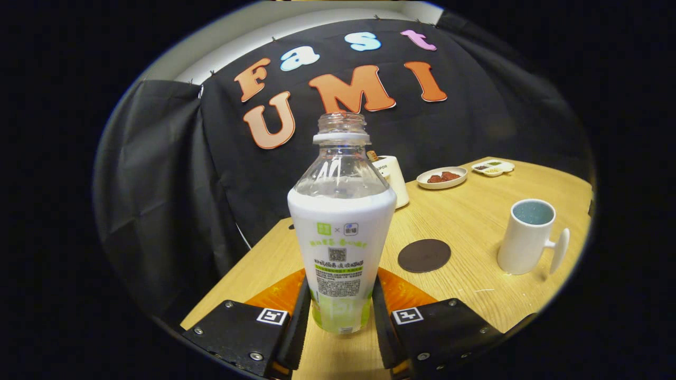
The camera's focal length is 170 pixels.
the surface at (240, 214)–the surface at (436, 159) distance ... 1087 mm
the surface at (454, 104) distance to camera ... 633 mm
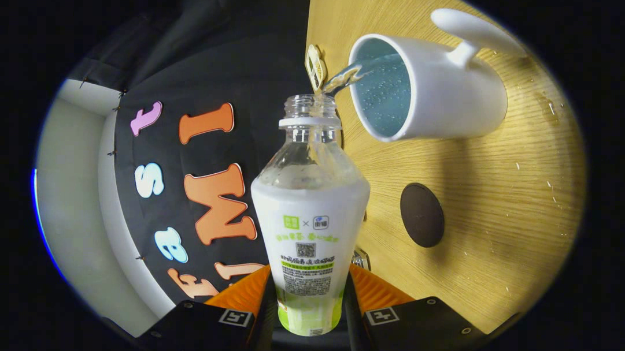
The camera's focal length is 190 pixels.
the surface at (248, 116)–the surface at (232, 194) distance ... 391 mm
the surface at (312, 246) distance to camera ... 80 mm
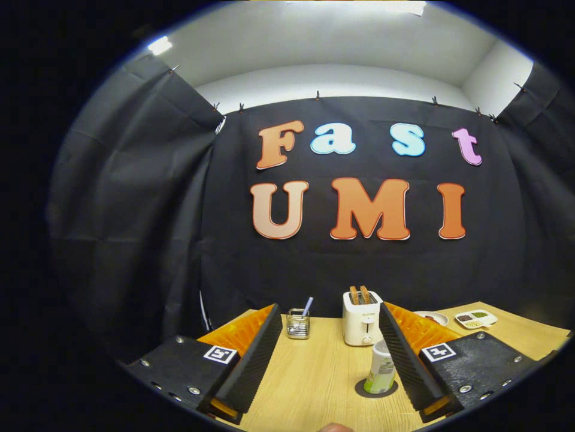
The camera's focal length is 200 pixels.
the surface at (444, 150)–the surface at (169, 186) distance ... 1416 mm
the surface at (254, 263) distance to camera ... 899 mm
